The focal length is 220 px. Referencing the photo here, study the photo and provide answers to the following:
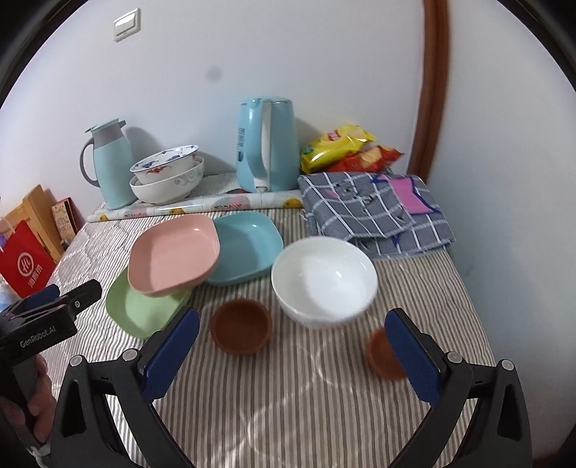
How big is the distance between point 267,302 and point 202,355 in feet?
0.369

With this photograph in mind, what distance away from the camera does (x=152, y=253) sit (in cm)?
30.3

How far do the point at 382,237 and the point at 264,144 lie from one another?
0.903 ft

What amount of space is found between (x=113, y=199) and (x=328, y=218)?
55.3cm

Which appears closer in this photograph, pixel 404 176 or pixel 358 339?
pixel 358 339

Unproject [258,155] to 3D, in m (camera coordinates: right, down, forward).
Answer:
(-0.058, -0.155, 0.355)

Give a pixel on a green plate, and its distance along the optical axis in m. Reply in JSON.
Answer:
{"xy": [144, 306], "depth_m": 0.273}

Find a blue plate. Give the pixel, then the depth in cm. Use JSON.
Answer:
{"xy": [247, 248], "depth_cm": 35.7}

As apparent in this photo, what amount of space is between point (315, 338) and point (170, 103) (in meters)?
0.625

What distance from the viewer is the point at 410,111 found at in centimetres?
47.5

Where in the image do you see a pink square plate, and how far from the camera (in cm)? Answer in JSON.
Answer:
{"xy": [175, 252], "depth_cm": 30.7}

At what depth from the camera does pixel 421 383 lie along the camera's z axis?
0.214 feet

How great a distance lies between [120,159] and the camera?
1.345 ft

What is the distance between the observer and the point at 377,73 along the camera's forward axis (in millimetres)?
411

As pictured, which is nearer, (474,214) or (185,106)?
(474,214)

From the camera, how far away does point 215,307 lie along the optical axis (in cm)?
28.3

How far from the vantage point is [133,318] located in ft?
0.843

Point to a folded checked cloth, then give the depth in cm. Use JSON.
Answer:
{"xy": [374, 212], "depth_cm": 37.3}

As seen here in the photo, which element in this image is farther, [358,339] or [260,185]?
[260,185]

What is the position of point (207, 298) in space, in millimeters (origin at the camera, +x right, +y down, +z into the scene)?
(-119, 75, 292)

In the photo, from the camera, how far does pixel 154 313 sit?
26.6 centimetres

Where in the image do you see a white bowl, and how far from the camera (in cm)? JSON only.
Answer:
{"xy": [324, 281], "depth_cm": 29.3}

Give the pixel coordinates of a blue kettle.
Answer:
(266,144)
